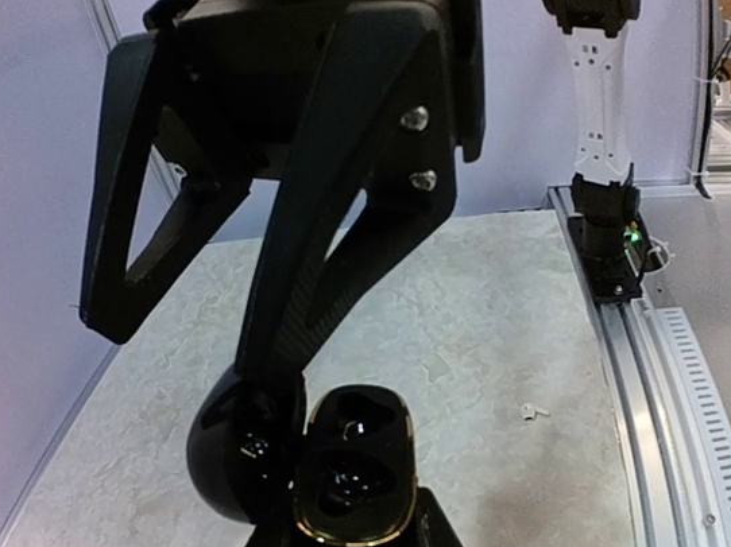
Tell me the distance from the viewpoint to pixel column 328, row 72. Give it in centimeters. ~8.2 cm
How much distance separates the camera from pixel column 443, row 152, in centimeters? ~10.7 cm
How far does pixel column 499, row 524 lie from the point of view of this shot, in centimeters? ~35.4 cm
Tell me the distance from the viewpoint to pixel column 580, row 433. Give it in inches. ~16.0 in
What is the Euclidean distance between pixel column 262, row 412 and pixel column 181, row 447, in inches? ~19.2 in
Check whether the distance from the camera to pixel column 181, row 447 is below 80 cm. Yes
